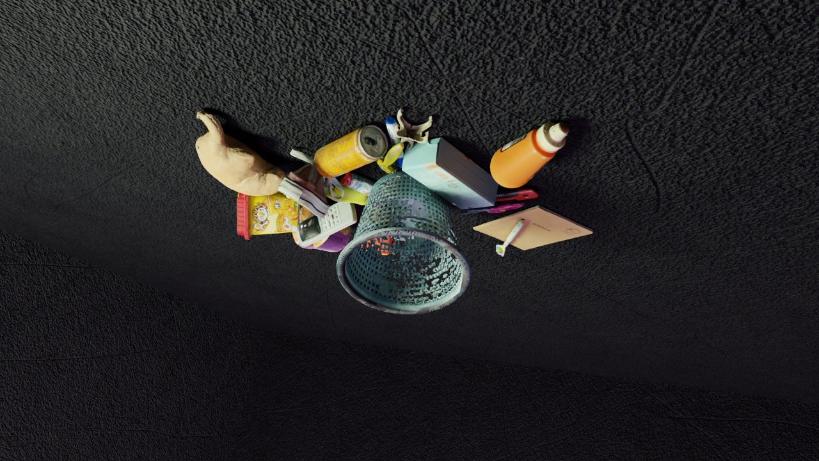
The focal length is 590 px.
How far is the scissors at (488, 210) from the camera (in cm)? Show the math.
Edge pixels: (462, 214), (524, 204)
True span across the line of sight ≈ 11.8 cm
Apparent span = sqrt((524 - 462)^2 + (214 - 204)^2) = 63 px
Depth = focal length * true span / apparent span = 590 * 11.8 / 63 = 110.5 cm
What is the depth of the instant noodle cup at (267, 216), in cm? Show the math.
Edge pixels: (236, 216), (298, 216)
True span across the line of sight ≈ 13.1 cm
Apparent span = 298 - 236 = 62 px
Depth = focal length * true span / apparent span = 590 * 13.1 / 62 = 124.7 cm
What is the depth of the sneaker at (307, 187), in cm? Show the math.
Edge pixels: (281, 181), (331, 214)
True span across the line of sight ≈ 11.3 cm
Apparent span = sqrt((331 - 281)^2 + (214 - 181)^2) = 60 px
Depth = focal length * true span / apparent span = 590 * 11.3 / 60 = 111.1 cm
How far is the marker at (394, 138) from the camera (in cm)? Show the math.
Edge pixels: (388, 116), (401, 167)
True span across the line of sight ≈ 8.6 cm
Apparent span = sqrt((401 - 388)^2 + (167 - 116)^2) = 53 px
Depth = focal length * true span / apparent span = 590 * 8.6 / 53 = 95.7 cm
